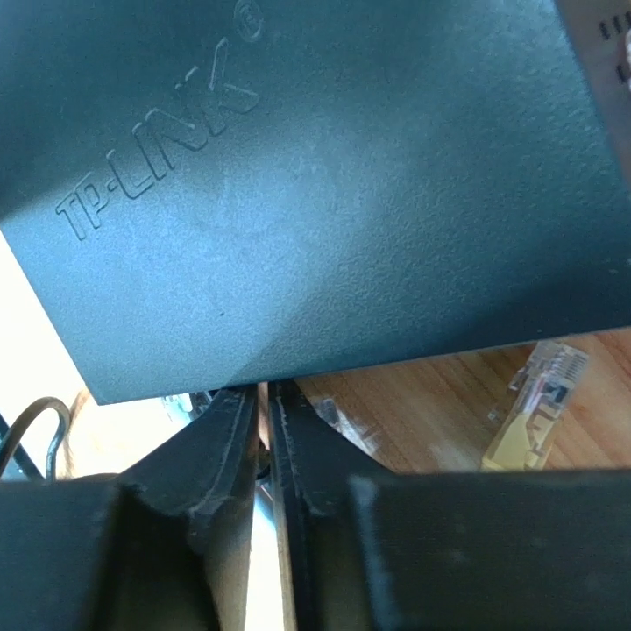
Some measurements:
the yellow plug near (533, 402) distance (gripper tips) (centimeters): 6.8
